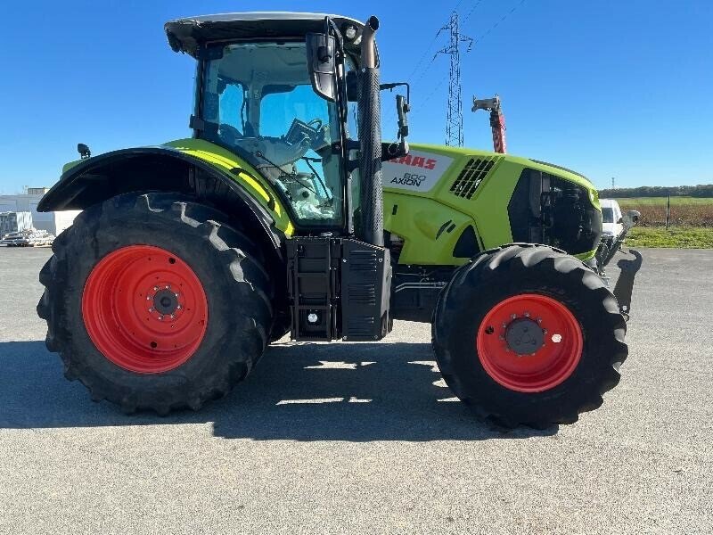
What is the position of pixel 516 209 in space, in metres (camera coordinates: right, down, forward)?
(1.23, -0.45, 4.14)

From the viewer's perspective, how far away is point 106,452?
2.96 meters

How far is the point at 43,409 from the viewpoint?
141 inches

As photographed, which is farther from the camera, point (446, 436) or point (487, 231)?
point (487, 231)

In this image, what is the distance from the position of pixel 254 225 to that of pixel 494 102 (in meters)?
2.91

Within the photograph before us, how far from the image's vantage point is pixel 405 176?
4.28 metres

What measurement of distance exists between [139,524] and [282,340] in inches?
128

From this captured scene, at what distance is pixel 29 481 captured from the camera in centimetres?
265

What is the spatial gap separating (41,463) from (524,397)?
8.91ft

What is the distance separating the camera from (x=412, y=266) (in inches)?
167

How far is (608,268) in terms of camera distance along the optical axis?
41.4ft

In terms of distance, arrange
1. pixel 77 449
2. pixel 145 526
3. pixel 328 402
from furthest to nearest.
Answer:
1. pixel 328 402
2. pixel 77 449
3. pixel 145 526

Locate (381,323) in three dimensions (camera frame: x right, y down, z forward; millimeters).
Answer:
(164, 372, 3594)

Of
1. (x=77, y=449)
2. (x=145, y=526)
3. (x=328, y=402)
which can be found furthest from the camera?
(x=328, y=402)

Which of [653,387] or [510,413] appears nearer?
[510,413]

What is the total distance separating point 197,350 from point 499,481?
1.95 meters

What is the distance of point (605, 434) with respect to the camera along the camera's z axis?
10.4 feet

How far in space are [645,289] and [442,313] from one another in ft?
25.2

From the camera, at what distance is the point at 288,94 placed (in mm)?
3854

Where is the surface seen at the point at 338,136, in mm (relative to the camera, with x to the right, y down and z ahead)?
(-127, -910, 3750)

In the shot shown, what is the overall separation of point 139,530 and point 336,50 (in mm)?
2932

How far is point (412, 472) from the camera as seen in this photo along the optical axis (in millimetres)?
2719

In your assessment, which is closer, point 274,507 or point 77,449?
point 274,507
